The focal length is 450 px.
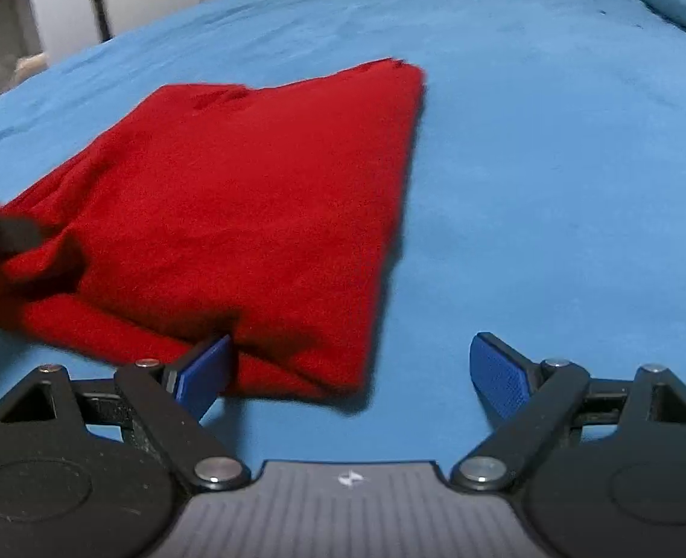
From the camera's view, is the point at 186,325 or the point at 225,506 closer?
the point at 225,506

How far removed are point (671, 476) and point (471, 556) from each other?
3.3 centimetres

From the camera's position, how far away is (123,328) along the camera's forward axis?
0.141 m

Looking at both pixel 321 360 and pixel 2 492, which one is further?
pixel 321 360

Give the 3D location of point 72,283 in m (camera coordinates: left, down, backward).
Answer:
(0.101, 0.003, -0.147)

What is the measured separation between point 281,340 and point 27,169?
0.264 m

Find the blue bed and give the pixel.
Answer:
[583, 162]

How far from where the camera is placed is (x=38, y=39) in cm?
69.6

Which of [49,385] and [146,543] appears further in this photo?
[49,385]

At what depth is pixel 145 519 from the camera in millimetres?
48

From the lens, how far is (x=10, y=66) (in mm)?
796

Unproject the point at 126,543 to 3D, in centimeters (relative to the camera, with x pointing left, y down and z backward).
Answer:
(2.6, 3.3, -4.3)

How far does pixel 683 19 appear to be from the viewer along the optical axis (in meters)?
0.561

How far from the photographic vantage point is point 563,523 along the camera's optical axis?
0.046 metres

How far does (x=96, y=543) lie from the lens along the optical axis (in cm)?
4.2

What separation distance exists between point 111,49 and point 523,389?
749mm

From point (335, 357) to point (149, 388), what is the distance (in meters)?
0.058

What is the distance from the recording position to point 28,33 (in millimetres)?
708
